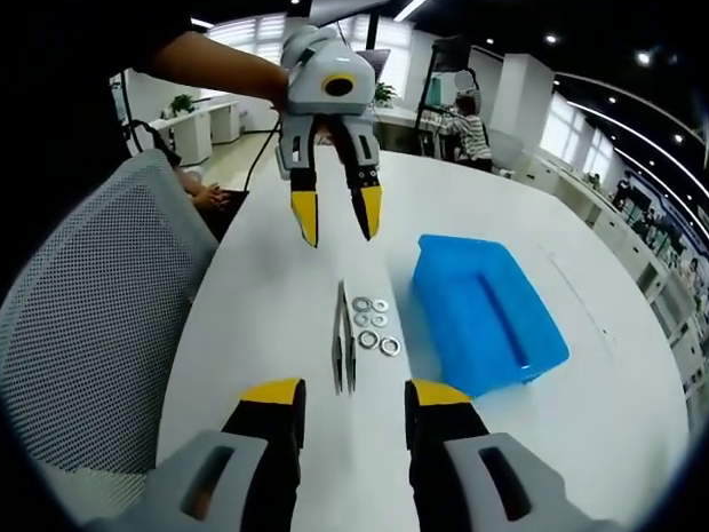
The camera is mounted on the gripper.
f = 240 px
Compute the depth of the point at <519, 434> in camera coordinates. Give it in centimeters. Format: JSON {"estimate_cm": 13.8}
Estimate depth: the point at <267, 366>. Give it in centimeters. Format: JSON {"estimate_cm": 17.5}
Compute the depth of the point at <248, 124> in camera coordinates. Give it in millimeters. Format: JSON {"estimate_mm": 3519}
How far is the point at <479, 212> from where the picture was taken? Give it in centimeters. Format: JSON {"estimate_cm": 45.4}
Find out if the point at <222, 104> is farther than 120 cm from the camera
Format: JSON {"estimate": true}
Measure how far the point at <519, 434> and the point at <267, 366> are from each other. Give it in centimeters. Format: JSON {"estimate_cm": 23.2}
